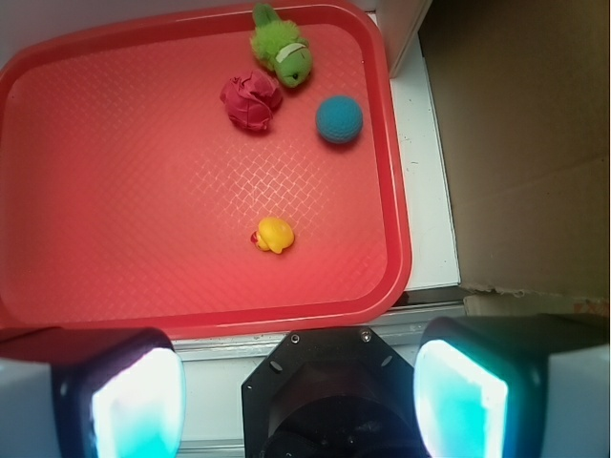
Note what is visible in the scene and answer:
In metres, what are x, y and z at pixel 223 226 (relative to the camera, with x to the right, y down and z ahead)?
(-0.063, -0.007, 0.297)

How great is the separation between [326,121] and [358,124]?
2.7cm

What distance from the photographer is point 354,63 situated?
1.005 ft

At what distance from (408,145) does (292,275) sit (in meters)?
0.170

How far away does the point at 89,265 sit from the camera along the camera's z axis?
299 millimetres

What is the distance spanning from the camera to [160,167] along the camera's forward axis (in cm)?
30.4

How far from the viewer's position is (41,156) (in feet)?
1.017

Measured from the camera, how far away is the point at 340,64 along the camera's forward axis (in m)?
0.307

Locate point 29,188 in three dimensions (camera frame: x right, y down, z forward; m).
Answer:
(-0.272, -0.047, 0.308)

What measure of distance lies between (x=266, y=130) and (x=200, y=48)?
113mm

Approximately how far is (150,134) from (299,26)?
186mm

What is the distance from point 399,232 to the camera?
0.279 metres

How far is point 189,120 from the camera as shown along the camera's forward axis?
307 mm

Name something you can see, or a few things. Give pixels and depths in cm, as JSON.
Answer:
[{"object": "blue knitted ball", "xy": [339, 119], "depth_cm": 26.8}, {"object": "textured red-orange plastic tray", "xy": [114, 287], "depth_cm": 29.6}, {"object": "yellow-green plush toy", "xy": [282, 48], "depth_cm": 27.8}, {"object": "tiny bright yellow rubber duck", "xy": [273, 236], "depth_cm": 27.5}]

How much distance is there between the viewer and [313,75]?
1.006ft
